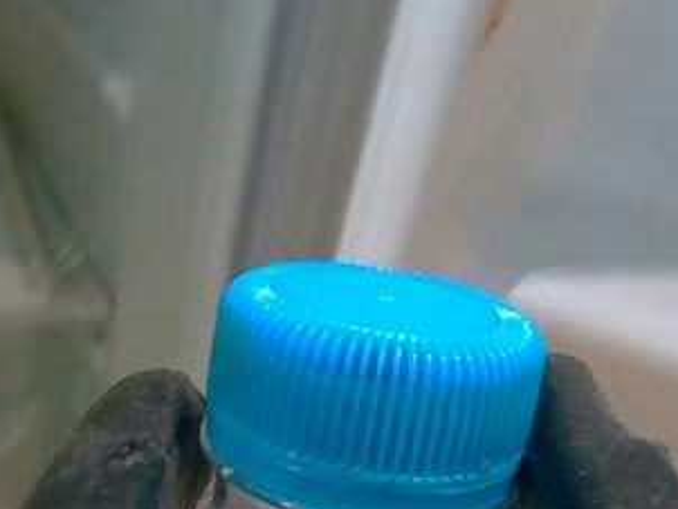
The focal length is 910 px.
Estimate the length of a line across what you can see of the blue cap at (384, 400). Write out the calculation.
True size ≈ 3.0 cm
Edges: (208, 368), (531, 427)
Apparent size = sqrt((531 - 208)^2 + (427 - 368)^2) = 328 px
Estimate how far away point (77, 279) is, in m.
0.413
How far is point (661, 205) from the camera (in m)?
0.207
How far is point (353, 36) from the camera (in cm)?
23.2
